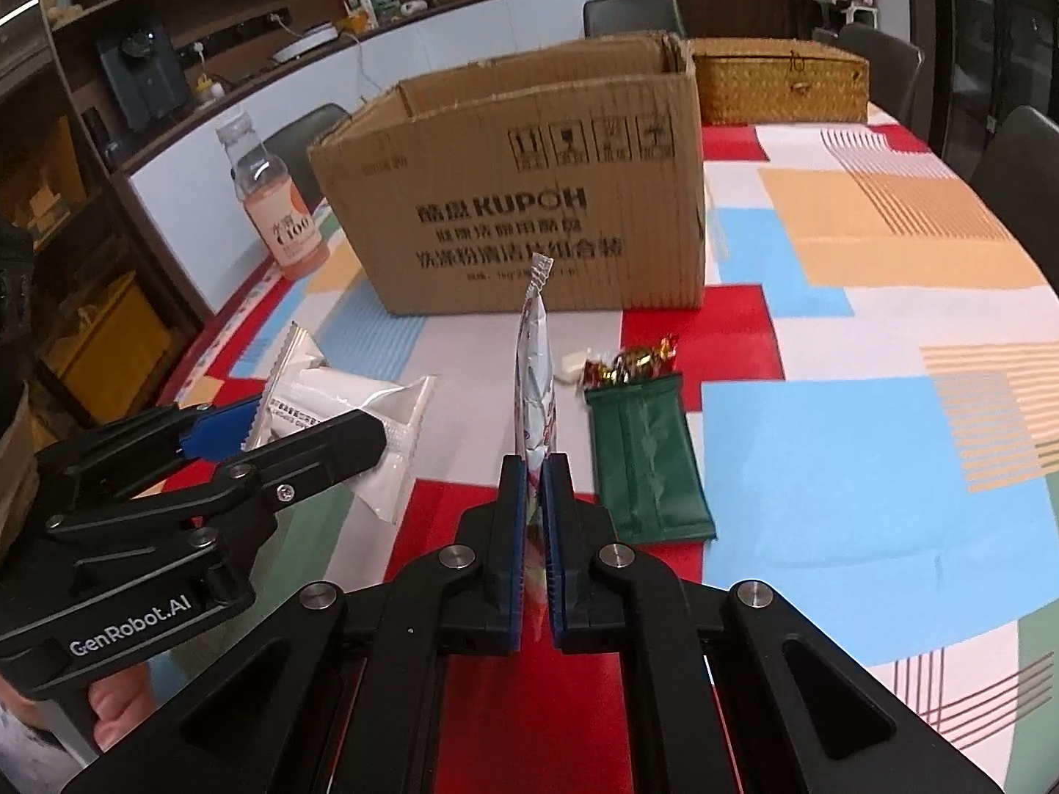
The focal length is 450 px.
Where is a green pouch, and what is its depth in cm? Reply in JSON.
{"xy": [649, 490], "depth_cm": 19.5}
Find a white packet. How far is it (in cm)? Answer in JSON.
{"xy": [303, 395], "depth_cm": 13.4}
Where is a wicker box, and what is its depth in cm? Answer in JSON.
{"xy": [747, 80], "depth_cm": 43.5}
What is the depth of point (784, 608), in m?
0.060
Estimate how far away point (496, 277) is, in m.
0.290
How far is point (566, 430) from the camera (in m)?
0.238
